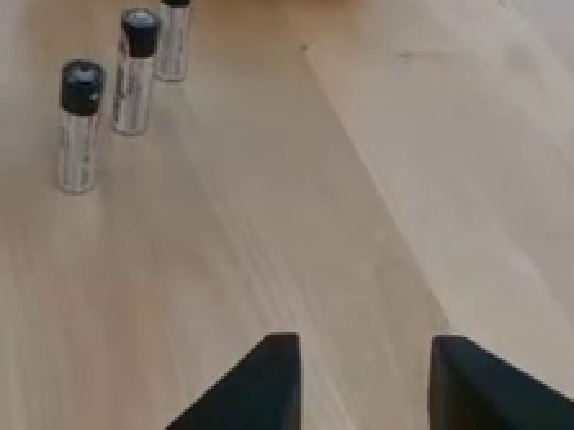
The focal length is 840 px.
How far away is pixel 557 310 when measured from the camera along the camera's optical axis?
0.296 meters

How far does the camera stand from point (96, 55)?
0.354 metres

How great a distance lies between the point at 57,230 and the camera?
27.9cm

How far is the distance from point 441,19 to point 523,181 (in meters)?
0.123

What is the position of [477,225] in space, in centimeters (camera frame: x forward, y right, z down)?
(32.0, 7.3, 0.4)

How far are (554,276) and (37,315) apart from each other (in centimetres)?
18.4

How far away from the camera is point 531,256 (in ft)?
1.029

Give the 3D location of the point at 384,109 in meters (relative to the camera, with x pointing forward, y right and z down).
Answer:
(0.363, 0.043, -0.046)

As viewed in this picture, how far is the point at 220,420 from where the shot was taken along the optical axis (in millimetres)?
76

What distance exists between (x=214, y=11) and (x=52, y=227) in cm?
16.0

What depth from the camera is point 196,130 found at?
0.330 m

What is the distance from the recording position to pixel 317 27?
403 mm

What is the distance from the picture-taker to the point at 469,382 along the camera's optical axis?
88mm

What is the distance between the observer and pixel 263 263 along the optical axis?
0.938 ft

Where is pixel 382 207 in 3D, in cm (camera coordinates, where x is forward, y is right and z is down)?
(31.7, 3.6, -0.3)

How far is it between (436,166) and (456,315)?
7.9 centimetres
